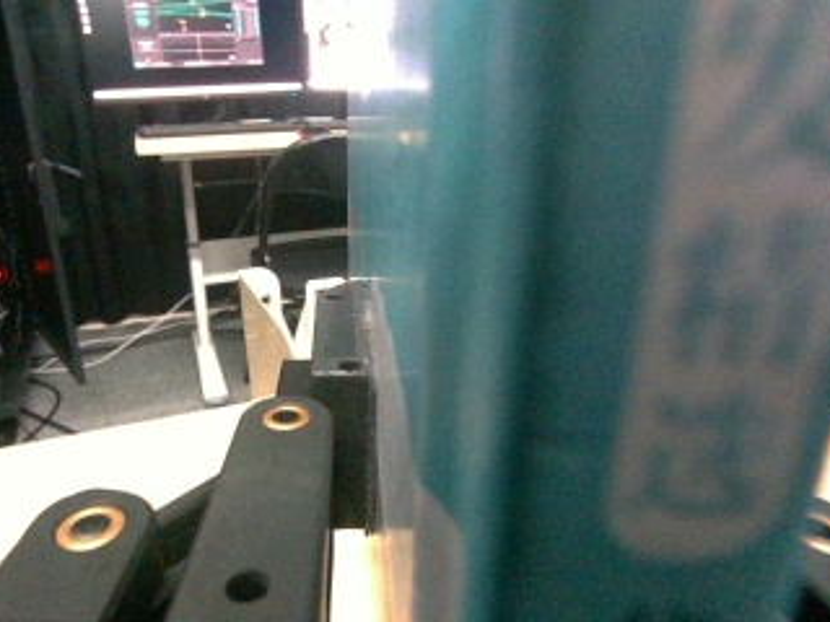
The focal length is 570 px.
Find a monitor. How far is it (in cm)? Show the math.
Location: (169, 47)
Endpoints: (84, 51), (304, 51)
Apparent span = 304 − 84 = 220 px
Physical span ≈ 60.2 cm
Depth = focal length × physical span / apparent span = 570 × 60.2 / 220 = 156.0 cm
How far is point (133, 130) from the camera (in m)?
1.768
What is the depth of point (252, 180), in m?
1.825
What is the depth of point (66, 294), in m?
1.430
